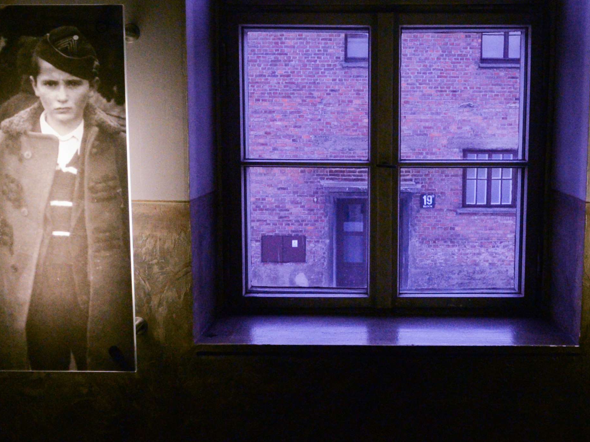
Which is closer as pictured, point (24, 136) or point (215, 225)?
point (24, 136)

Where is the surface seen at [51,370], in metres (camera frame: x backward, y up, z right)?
(-1.83, -0.44, -0.70)

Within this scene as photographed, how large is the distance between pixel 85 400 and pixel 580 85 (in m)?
1.85

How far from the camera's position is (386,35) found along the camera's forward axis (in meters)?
1.85

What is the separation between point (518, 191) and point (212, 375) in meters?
1.20

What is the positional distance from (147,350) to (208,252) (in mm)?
354

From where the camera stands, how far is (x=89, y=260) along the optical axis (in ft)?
5.66

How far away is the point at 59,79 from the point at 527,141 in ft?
4.86

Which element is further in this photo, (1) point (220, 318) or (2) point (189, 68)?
(1) point (220, 318)

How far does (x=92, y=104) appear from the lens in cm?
163

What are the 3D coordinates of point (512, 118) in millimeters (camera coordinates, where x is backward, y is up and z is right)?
(-1838, 364, 772)

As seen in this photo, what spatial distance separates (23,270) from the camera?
176 centimetres

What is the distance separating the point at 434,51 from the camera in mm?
1845

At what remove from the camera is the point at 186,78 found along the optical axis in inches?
68.2

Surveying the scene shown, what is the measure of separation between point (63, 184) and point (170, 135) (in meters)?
0.32

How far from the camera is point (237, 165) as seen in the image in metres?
2.02

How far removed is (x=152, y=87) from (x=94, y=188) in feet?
1.15

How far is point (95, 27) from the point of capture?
62.8 inches

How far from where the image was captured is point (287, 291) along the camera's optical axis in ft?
6.81

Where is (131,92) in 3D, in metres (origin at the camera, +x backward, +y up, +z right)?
(-1.76, 0.40, -0.49)
